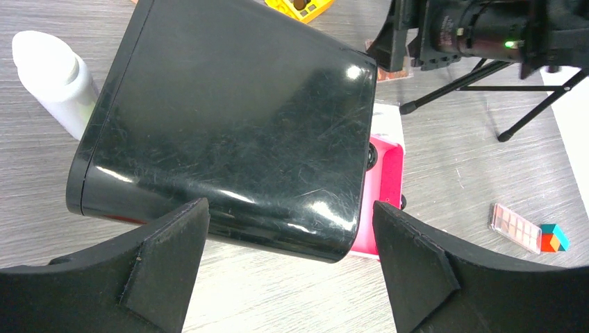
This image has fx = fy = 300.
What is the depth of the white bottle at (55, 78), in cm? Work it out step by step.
Actual span ≈ 4.5 cm
Edge pixels: (36, 98), (78, 57)
Apparent span = √((78 - 36)² + (98 - 57)²) = 59 px
Distance from the camera = focal length · actual span / apparent span = 300 · 4.5 / 59 = 22.9 cm
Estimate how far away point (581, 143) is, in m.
0.686
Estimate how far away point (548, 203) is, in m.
0.631
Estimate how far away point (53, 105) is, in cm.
23.5
